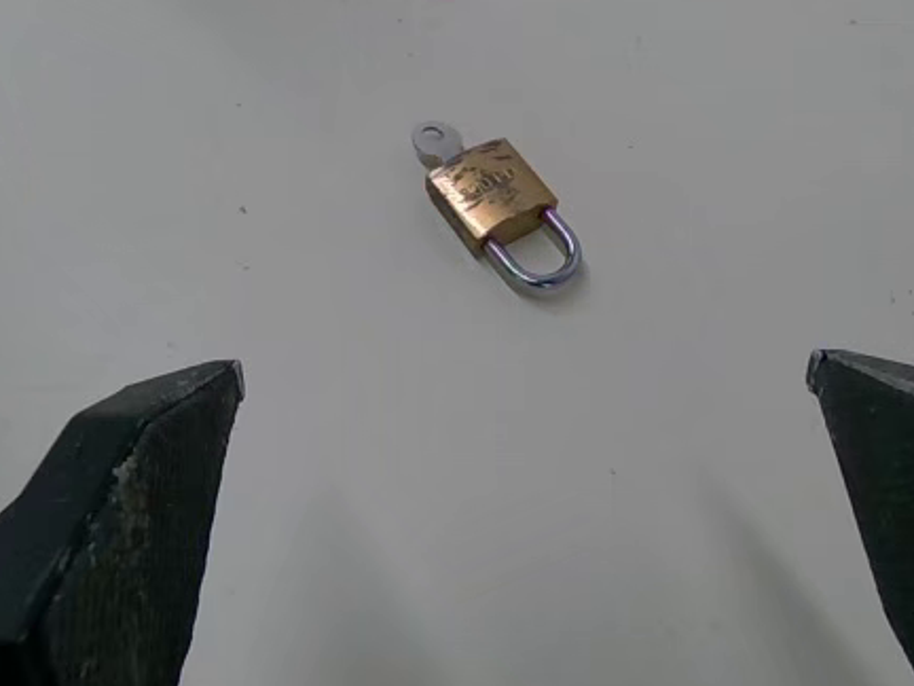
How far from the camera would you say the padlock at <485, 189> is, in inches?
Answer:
Looks like 7.9in.
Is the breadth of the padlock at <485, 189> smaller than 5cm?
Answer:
Yes.
